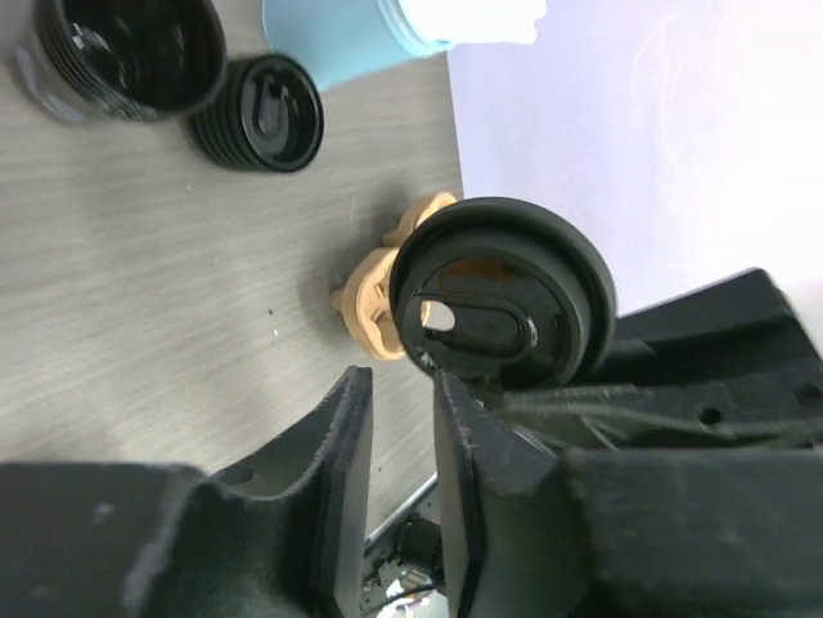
Which one is less deep in the scene, the small round black takeout cup near (x=261, y=125) or the black lid near (x=524, y=283)?
the black lid
Determine the physical width of the black lid near (x=524, y=283). Give it in m.
around 0.082 m
